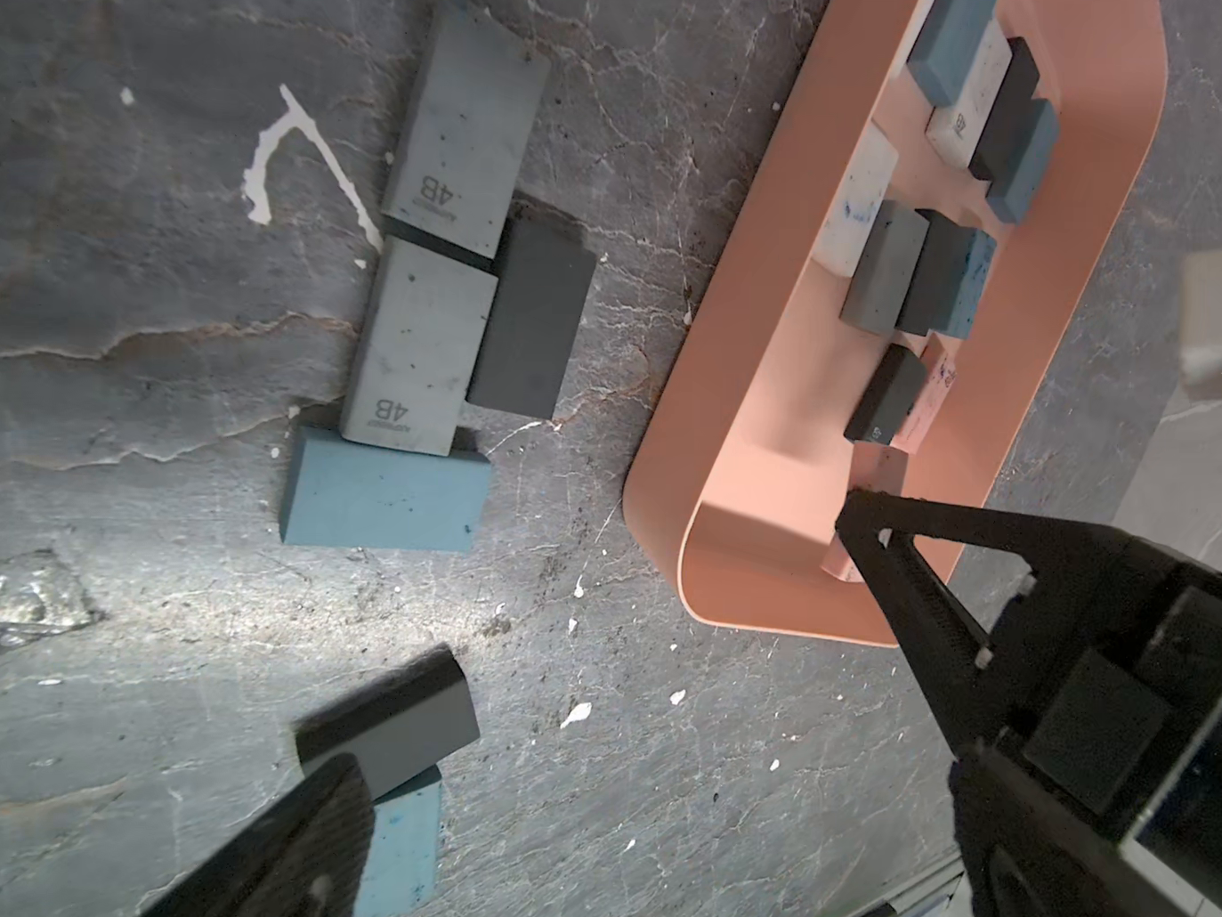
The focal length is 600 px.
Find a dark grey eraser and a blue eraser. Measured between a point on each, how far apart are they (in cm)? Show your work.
Dark grey eraser: at (544, 268), depth ≈ 15.2 cm
Blue eraser: at (366, 498), depth ≈ 14.2 cm
Offset across the image ≈ 6.7 cm
Depth offset = 15.2 − 14.2 = 1.0 cm
Total distance = √(offset across the image² + depth offset²) = √(6.7² + 1.0²) = 6.8 cm
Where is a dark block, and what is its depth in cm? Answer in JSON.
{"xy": [1007, 124], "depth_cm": 24.9}
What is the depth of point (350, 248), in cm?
13.2
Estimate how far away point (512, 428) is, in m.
0.170
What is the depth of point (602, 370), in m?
0.182
